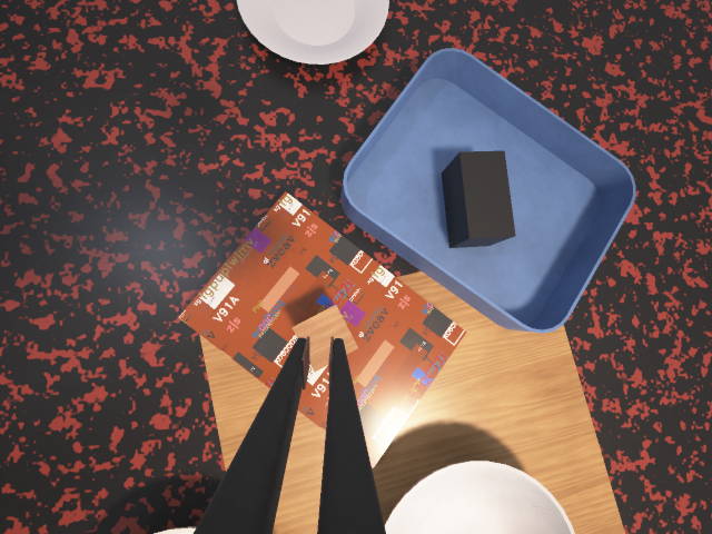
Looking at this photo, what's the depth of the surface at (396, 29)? Roughly 0.353 m.
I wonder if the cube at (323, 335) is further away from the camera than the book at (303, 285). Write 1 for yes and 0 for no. 0
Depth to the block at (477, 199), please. Roughly 0.286 m.
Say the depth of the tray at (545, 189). Roughly 0.343 m.
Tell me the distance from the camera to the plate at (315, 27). Roughly 0.340 m.
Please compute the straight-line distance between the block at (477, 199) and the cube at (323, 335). Roughly 0.169 m.
